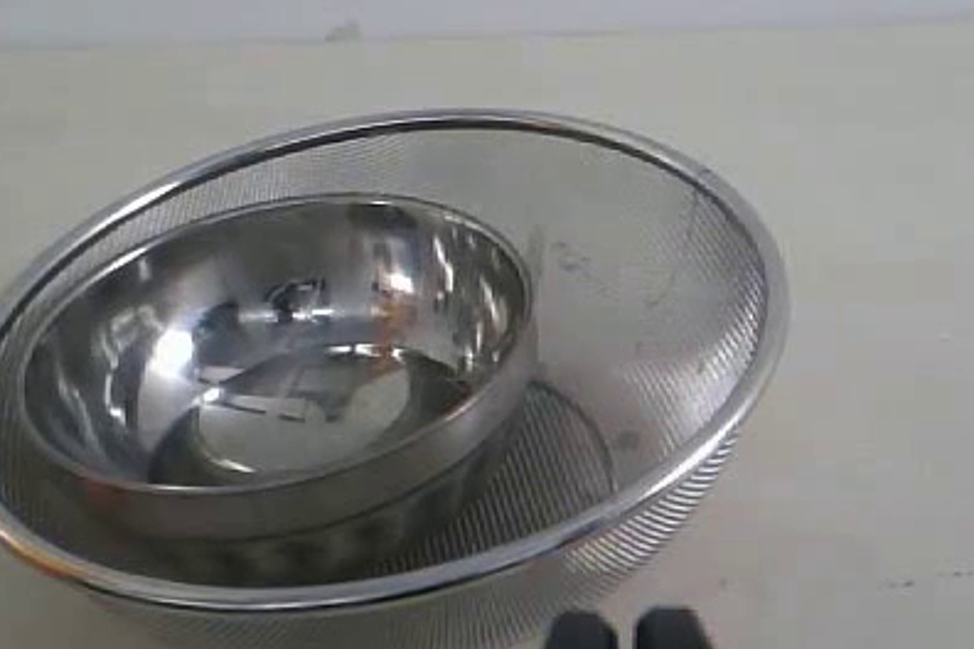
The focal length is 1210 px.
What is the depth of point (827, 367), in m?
0.373
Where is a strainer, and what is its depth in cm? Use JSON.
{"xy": [653, 261], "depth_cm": 35.8}
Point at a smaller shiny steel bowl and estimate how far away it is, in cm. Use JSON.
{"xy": [281, 369], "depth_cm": 33.3}
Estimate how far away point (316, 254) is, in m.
0.338
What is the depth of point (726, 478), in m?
0.337
